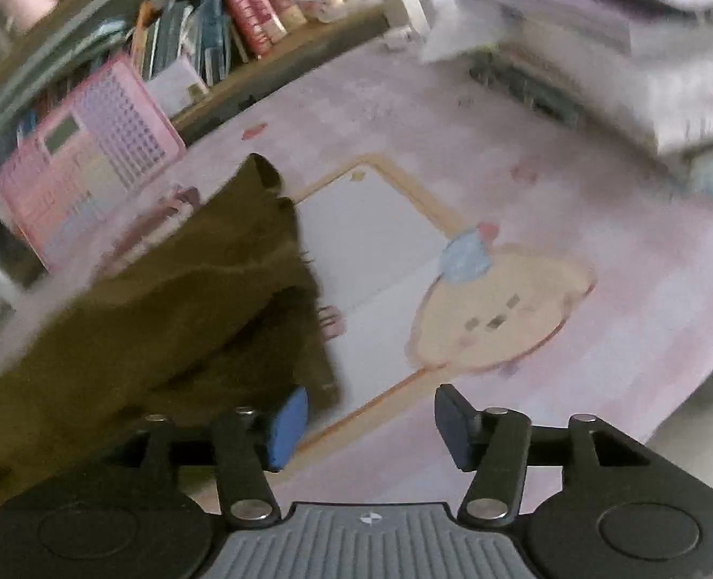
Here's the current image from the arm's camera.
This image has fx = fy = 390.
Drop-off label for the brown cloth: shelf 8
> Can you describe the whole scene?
A gripper is held over a table with a pink and white covering printed with a cartoon character. A crumpled brown cloth lies on the left, with a pink board and a row of books behind it. More books or papers are stacked at the upper right.
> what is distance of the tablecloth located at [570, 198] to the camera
228mm.
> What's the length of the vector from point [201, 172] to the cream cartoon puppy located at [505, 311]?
442mm.
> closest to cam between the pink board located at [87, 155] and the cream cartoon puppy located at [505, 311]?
The cream cartoon puppy.
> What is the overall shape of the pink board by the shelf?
Roughly rectangular
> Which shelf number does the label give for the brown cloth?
The label gives shelf 8 for the brown cloth.
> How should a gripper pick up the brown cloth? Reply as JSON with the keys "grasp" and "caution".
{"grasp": "pinch a raised fold of the fabric and lift slowly", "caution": "avoid catching the table covering underneath"}
